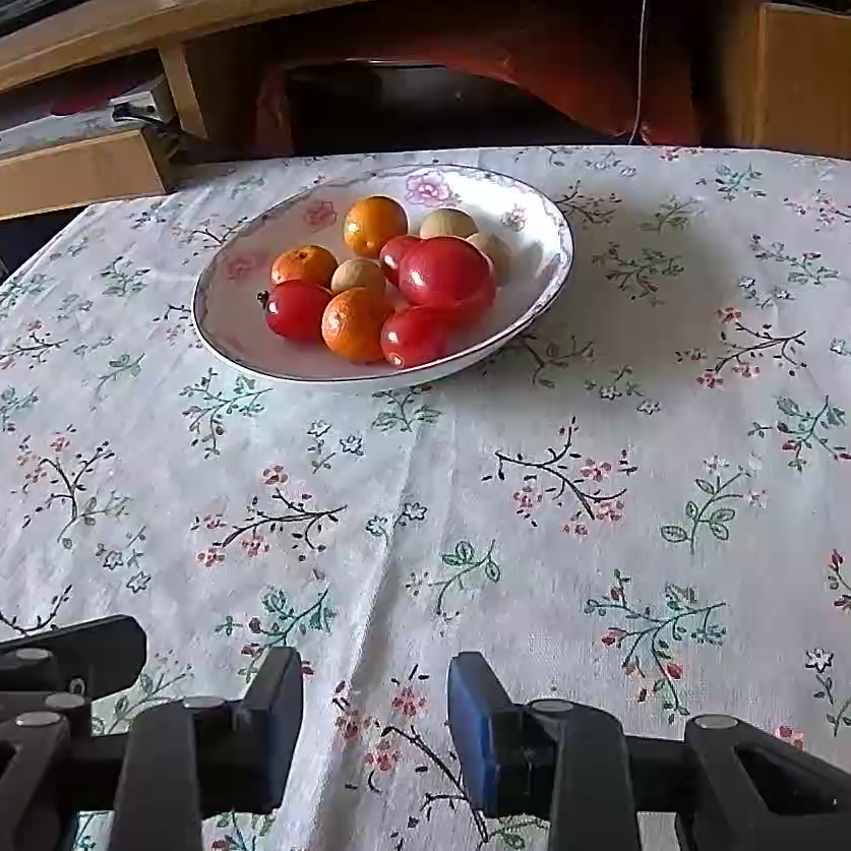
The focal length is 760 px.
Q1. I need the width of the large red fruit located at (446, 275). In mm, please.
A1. 40 mm.

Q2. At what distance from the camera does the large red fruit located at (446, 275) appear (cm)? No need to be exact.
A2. 31 cm.

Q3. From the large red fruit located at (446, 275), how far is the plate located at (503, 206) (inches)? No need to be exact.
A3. 4 in.

